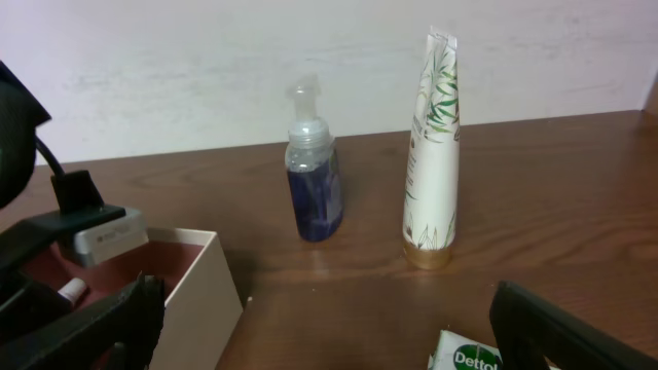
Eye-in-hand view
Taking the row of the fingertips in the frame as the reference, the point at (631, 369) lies below it.
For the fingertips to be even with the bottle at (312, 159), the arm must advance 23.5 cm.
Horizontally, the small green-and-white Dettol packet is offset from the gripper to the right.
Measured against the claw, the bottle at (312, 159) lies left.
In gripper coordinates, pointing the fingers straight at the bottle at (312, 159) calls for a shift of 1.5 cm to the left and 4.3 cm down.
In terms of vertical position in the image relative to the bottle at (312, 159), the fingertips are further down.
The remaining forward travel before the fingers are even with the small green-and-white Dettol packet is 7.9 cm.
